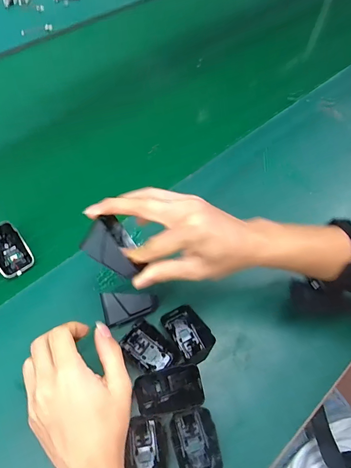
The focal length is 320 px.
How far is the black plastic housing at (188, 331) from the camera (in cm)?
40.3
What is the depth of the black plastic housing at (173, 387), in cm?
35.9
